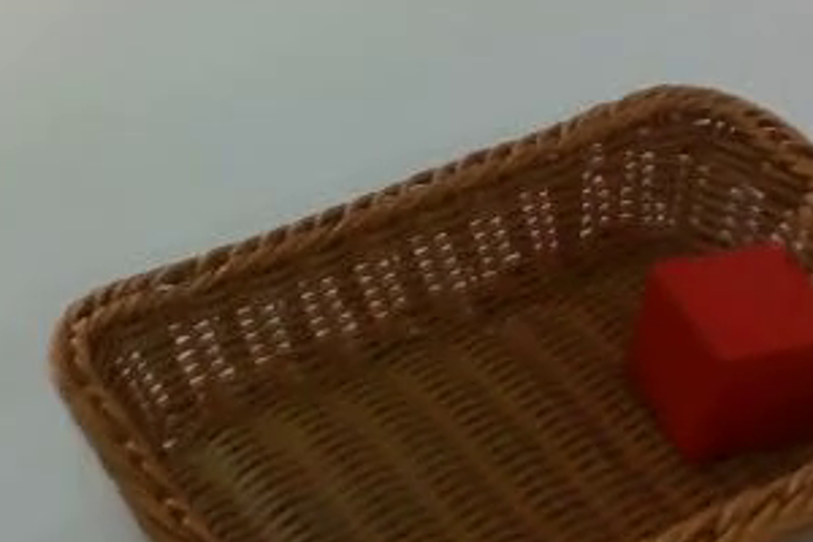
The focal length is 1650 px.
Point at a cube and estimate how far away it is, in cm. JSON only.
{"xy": [738, 348], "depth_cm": 52.8}
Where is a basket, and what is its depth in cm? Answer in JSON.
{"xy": [88, 388], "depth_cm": 52.4}
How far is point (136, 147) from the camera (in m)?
0.728
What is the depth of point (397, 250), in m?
0.596
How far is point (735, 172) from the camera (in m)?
0.624
